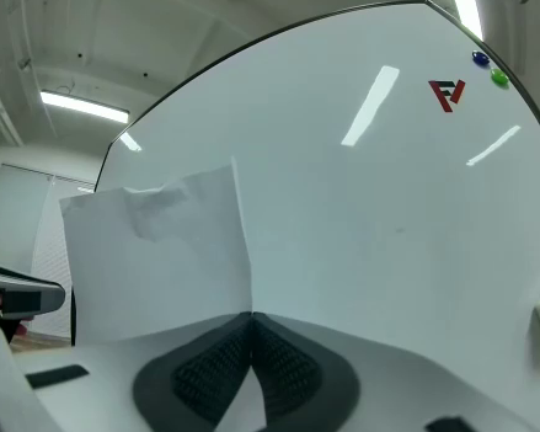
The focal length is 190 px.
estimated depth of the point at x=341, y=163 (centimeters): 20
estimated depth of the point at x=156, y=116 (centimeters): 48
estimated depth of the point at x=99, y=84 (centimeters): 181
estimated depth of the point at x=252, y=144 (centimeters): 26
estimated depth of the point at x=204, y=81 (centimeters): 41
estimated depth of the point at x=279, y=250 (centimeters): 20
